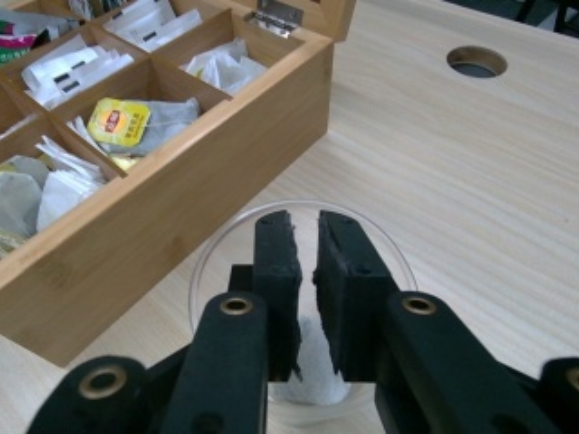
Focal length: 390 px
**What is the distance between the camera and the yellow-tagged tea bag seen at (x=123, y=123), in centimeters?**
21.8 centimeters

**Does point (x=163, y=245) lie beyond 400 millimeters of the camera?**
No

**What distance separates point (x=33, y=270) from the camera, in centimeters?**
15.2 centimeters

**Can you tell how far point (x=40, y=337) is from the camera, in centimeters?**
17.3 centimeters

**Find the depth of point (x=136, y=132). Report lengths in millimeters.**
216 millimeters

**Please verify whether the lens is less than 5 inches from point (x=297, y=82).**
No

